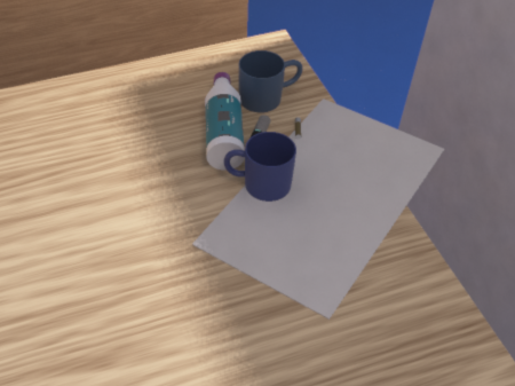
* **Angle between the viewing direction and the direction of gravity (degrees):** 43
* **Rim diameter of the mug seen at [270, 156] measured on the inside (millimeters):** 73
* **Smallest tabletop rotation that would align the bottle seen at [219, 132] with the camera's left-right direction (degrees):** 86
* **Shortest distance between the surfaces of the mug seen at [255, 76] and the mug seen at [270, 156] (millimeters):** 134
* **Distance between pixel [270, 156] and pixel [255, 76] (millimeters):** 213
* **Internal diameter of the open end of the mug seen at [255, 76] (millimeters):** 75
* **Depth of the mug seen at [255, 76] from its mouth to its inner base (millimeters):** 72
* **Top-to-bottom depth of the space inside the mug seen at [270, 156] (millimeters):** 74
